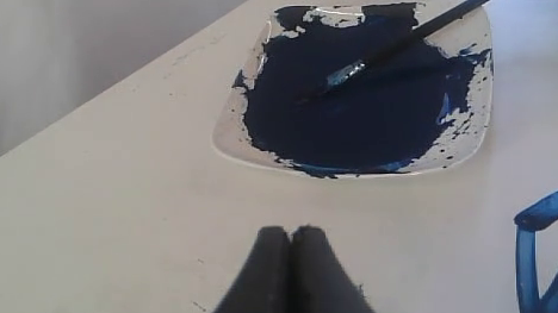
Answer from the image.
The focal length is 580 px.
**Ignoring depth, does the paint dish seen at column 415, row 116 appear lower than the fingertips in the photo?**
no

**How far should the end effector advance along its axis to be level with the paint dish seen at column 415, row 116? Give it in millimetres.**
365

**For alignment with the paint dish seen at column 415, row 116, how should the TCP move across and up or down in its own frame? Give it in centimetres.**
right by 11.2, down by 10.5

